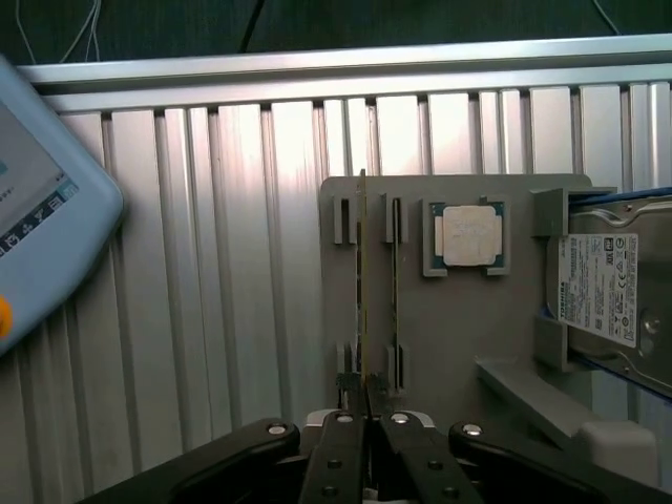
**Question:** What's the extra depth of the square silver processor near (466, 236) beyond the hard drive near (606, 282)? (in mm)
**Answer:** 56

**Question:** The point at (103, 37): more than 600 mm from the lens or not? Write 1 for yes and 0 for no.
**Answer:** 1

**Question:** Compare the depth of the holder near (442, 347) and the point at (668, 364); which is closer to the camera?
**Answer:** point at (668, 364)

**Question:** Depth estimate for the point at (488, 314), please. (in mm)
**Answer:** 315

